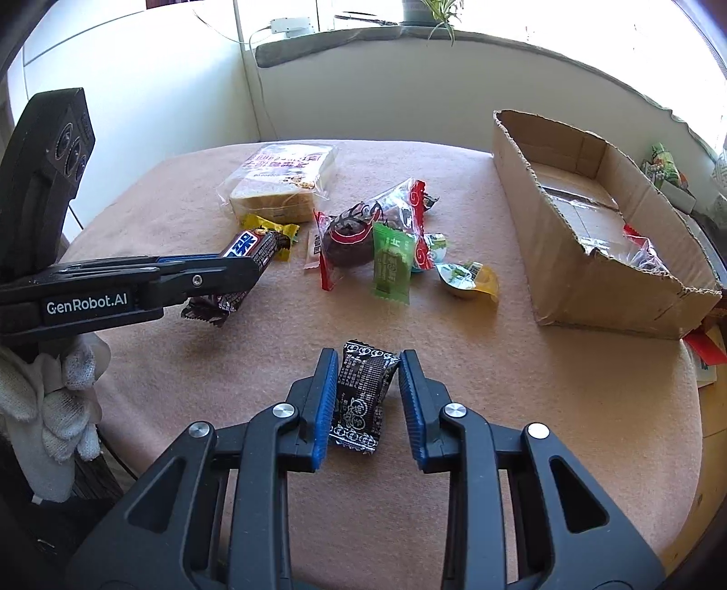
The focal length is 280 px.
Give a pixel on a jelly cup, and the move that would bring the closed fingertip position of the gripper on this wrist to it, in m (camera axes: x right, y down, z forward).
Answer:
[468, 282], offset (0.056, -0.039, 0.017)

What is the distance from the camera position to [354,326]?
153 mm

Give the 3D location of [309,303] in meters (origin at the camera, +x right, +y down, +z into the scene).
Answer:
(-0.033, 0.010, 0.166)

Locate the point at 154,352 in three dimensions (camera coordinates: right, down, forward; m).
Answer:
(-0.142, 0.044, 0.147)

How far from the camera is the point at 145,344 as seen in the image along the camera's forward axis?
5.95 inches

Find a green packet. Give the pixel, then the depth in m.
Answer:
(391, 263), 0.146 m

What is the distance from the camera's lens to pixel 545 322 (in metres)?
0.136

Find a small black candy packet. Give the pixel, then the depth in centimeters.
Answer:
[361,400], 11.0 centimeters

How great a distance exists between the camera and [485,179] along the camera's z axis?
0.836ft

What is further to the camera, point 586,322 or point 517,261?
point 517,261

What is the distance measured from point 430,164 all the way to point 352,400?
259 mm

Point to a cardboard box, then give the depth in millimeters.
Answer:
(591, 254), 92 millimeters

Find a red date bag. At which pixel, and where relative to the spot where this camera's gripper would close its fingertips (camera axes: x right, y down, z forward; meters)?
(364,227), offset (-0.001, -0.068, 0.018)

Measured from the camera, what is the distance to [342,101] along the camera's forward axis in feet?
2.055

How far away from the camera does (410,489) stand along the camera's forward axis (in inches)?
3.73

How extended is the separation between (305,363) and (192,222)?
21.4 centimetres

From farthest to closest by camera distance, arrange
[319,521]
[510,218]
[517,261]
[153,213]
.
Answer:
1. [153,213]
2. [510,218]
3. [517,261]
4. [319,521]

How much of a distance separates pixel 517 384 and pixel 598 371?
0.060m

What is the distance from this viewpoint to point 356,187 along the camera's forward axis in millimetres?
257

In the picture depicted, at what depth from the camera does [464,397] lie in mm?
121

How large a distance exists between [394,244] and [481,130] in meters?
0.647

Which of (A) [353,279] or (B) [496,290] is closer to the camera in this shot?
(B) [496,290]
